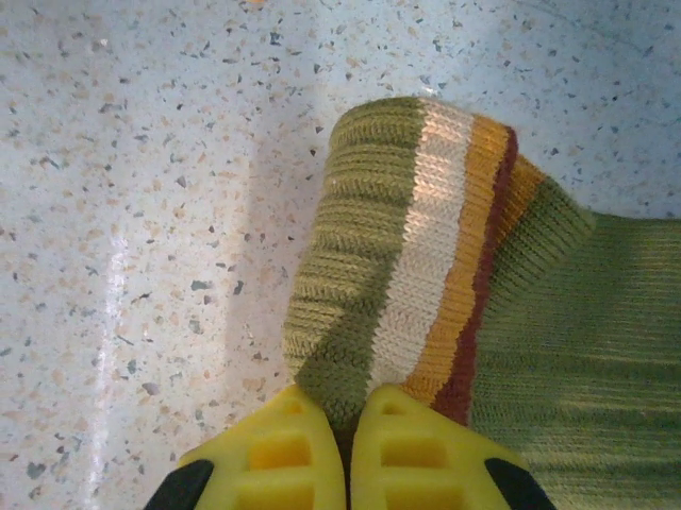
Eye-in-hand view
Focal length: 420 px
**Question:** Lining up with the sock at <454, 282> — what's the left/right and up/down move for the gripper? A rough figure will do.
**Answer:** The move is 2 centimeters right and 3 centimeters up.

**Question:** How far in the gripper's pointing direction does the sock at <454, 282> lie beyond the fingertips? A rough figure will do.
**Answer:** Estimated 1 centimeter.

